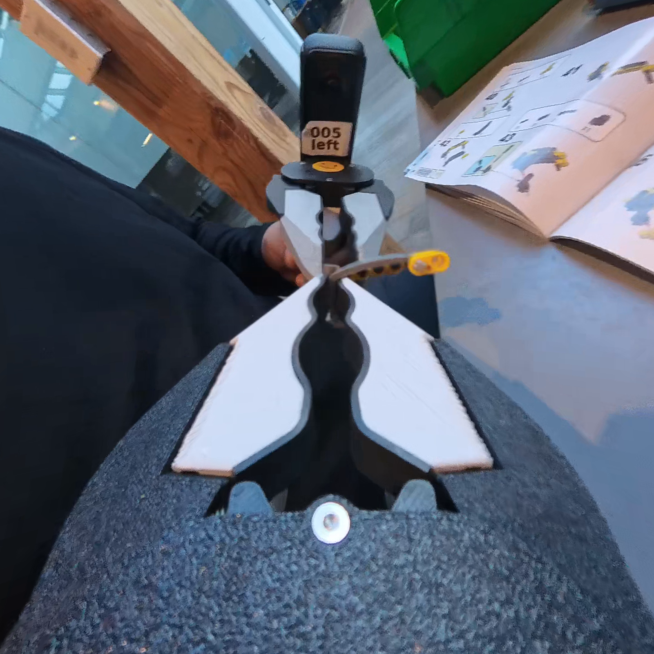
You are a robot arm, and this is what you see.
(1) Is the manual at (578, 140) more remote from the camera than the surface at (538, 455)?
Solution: yes
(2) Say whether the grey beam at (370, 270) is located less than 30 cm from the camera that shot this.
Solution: yes
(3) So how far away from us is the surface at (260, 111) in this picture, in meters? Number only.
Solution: 0.783
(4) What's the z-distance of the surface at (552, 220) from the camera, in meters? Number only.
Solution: 0.181
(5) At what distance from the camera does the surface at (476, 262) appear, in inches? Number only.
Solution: 8.4
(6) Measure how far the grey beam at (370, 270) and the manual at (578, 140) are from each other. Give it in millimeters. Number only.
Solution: 154
